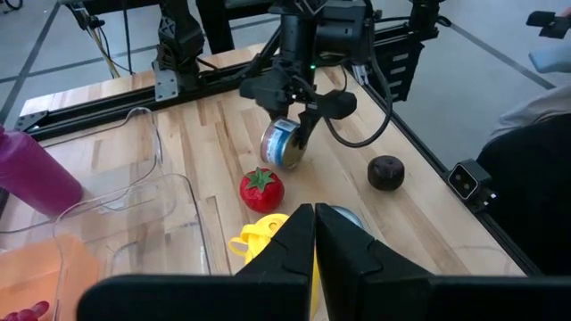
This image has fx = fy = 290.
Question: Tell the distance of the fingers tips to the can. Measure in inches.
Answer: 13.6 in.

